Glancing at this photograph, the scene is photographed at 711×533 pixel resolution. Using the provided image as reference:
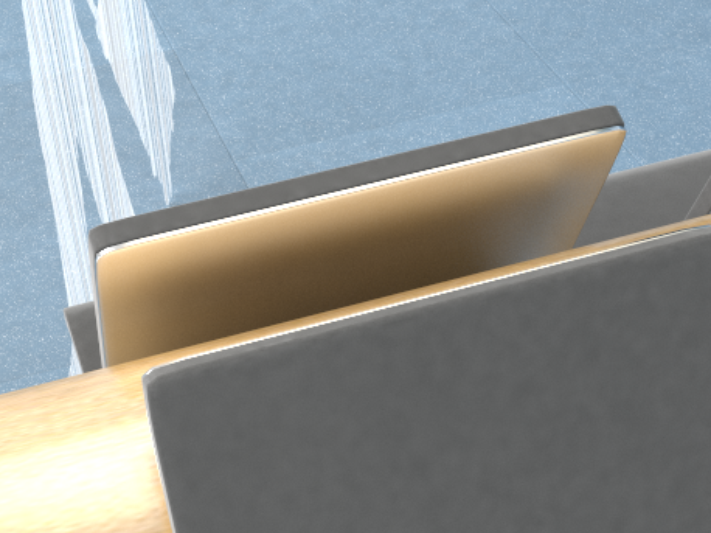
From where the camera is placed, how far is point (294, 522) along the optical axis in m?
1.06

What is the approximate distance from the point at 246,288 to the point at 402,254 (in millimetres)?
157

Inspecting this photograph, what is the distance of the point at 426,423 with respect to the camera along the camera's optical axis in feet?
3.53

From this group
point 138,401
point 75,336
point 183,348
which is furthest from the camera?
point 75,336

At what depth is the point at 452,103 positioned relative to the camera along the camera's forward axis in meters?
2.97

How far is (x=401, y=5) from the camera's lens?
331 centimetres

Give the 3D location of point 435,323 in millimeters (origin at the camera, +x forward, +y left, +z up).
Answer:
(1057, -60, -44)

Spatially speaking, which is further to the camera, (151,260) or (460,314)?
(151,260)

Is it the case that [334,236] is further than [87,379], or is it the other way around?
[334,236]

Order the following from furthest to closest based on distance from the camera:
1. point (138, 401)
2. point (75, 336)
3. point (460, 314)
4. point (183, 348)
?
point (75, 336) → point (183, 348) → point (138, 401) → point (460, 314)

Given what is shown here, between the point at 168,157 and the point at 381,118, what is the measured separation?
1.61 feet

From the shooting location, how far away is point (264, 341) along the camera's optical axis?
1.04m

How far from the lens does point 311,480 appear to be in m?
1.05

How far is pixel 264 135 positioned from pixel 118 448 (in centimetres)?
184

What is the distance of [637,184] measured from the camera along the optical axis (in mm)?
2011

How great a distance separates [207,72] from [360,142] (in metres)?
0.45

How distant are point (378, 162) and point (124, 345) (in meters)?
0.30

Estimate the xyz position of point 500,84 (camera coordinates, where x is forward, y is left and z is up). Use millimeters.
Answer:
(3024, -307, 385)

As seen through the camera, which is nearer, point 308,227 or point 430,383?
point 430,383

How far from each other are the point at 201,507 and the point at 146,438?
10 cm

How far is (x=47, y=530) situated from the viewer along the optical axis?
1.07m

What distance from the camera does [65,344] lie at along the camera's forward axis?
7.85 ft

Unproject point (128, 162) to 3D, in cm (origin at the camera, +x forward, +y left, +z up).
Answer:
(283, 47, 21)
